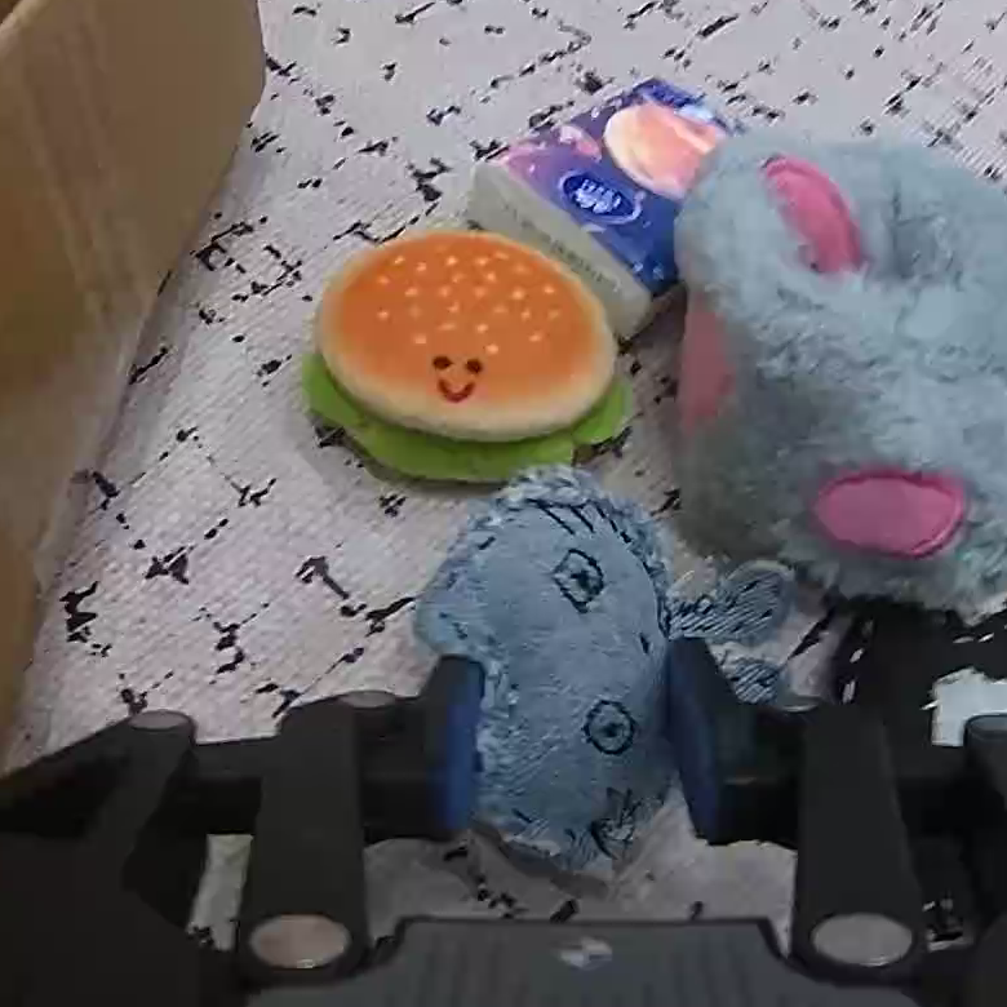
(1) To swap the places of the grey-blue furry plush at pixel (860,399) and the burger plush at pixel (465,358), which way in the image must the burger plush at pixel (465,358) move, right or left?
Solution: right
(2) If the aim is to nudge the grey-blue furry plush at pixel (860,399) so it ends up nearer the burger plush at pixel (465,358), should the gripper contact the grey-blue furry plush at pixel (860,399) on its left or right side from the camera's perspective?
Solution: right
